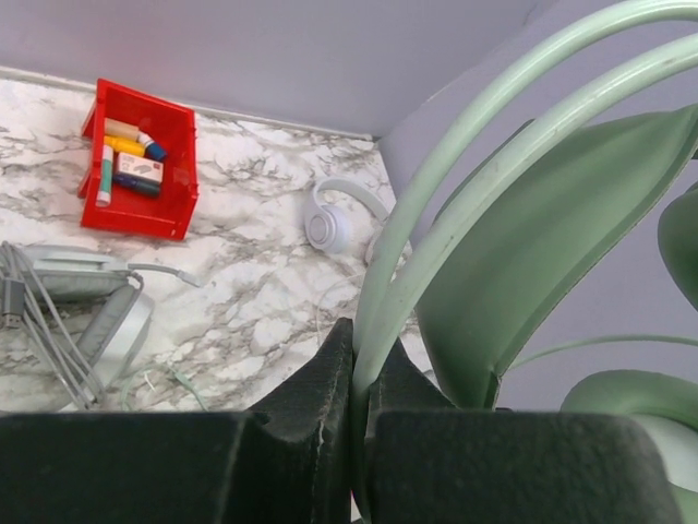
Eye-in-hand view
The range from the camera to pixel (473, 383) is 0.11 meters.
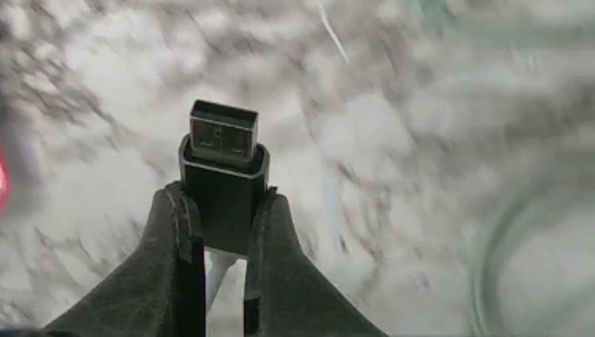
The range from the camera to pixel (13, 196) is 0.49 meters.
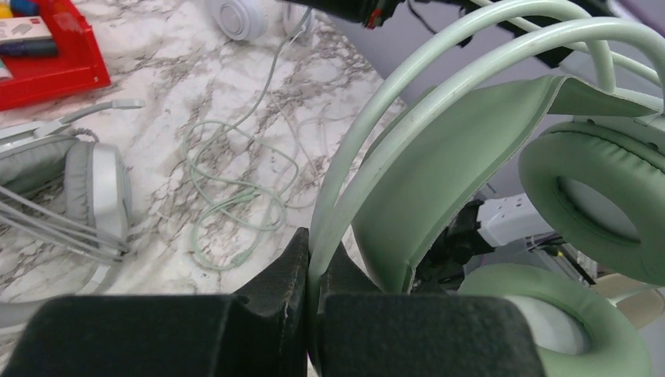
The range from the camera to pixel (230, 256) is 0.47 meters.
